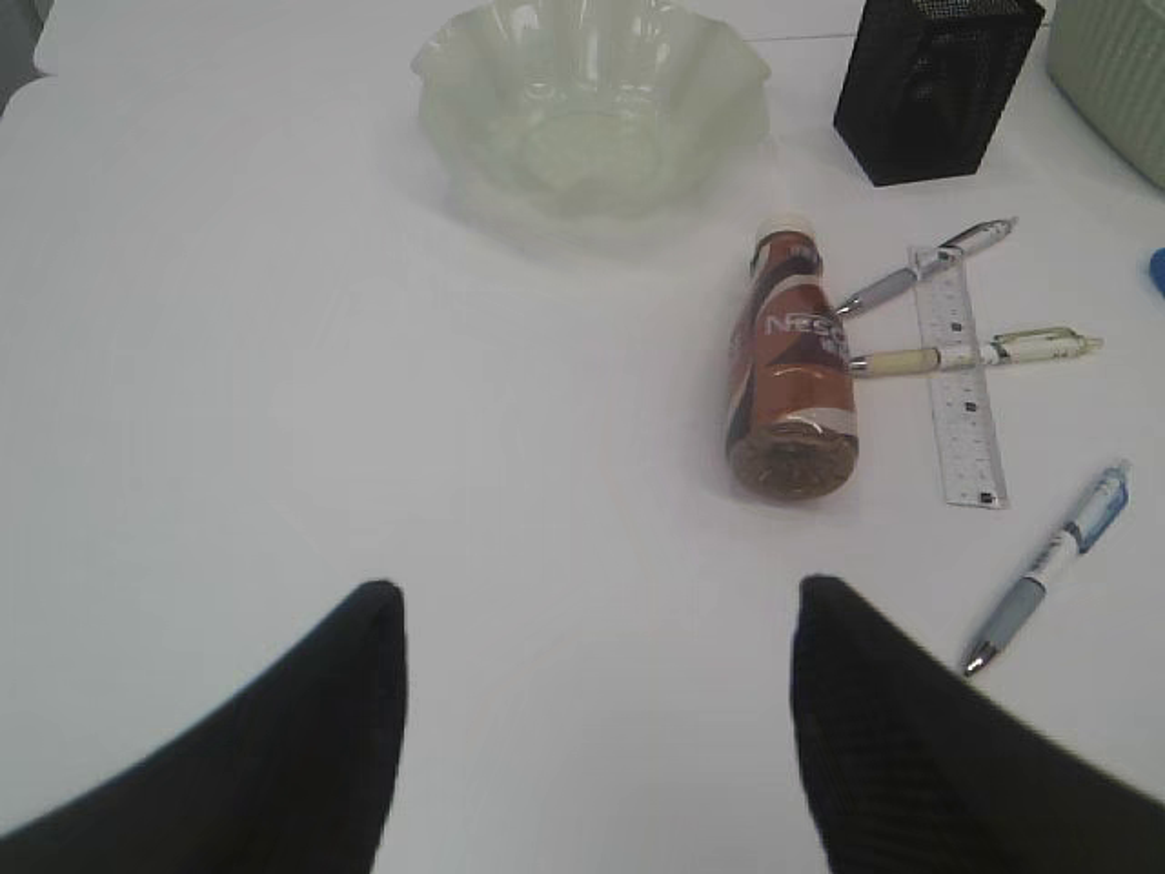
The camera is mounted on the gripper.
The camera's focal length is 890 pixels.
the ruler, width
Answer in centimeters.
2.8
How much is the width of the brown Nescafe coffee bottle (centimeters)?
5.2
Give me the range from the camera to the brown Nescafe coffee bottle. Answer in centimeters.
37.4
